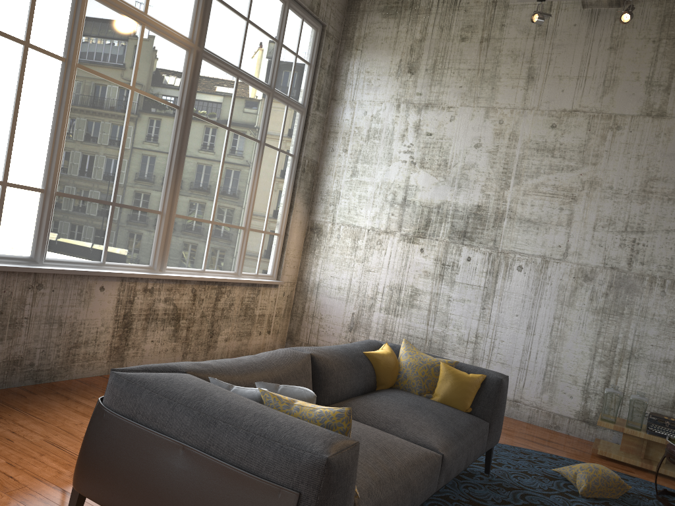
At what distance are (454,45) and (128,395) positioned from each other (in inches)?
242

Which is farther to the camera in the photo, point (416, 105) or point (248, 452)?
point (416, 105)

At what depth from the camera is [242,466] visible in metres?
2.25

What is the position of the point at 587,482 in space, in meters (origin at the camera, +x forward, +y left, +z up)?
(4.51, -1.93, -1.63)

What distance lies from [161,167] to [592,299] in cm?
470

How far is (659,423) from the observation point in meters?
5.61

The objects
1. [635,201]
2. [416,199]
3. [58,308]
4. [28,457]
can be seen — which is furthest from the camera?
[416,199]

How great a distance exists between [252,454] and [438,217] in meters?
5.34

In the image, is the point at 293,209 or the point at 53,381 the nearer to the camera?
the point at 53,381

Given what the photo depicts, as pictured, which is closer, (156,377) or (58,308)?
(156,377)

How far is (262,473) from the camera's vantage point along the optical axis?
220cm

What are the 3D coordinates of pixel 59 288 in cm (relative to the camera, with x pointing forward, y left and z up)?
(482, 229, -14)

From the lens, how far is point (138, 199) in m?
5.47

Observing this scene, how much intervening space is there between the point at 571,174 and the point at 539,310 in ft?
5.10

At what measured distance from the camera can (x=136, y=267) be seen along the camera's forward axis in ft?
18.3

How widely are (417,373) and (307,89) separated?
4537mm

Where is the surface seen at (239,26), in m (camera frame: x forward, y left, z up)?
(6.24, 1.05, 2.62)

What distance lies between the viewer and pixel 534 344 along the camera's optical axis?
21.6ft

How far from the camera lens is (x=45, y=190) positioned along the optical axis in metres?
4.62

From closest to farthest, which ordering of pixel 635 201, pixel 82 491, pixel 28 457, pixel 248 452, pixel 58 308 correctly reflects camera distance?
pixel 248 452, pixel 82 491, pixel 28 457, pixel 58 308, pixel 635 201

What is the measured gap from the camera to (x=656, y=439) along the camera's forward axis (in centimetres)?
545

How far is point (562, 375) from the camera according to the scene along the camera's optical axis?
6.43m

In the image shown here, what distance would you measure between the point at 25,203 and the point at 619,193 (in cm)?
571
